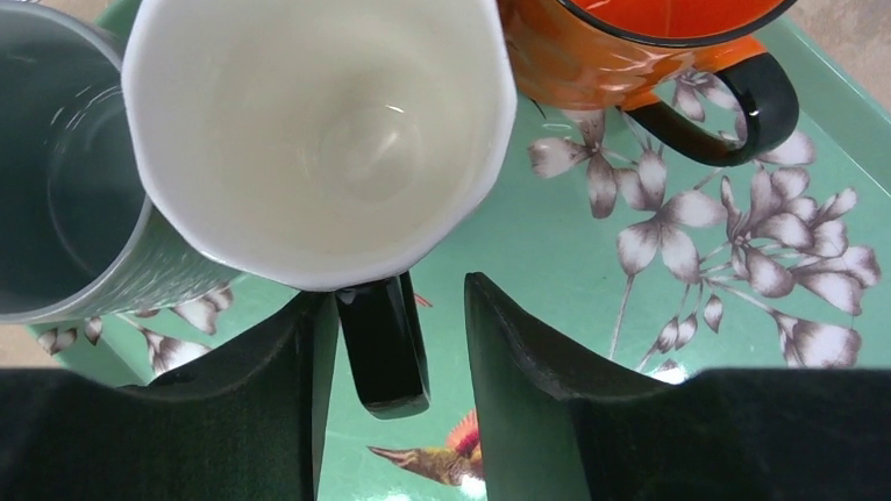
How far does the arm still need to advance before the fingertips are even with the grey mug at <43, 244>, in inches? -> 1.5 inches
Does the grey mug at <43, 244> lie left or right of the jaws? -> left
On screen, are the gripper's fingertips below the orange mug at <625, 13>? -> yes
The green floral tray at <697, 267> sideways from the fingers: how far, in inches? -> right by 4.9 inches
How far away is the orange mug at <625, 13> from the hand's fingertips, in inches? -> 5.8 inches
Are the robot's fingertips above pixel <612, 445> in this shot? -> yes
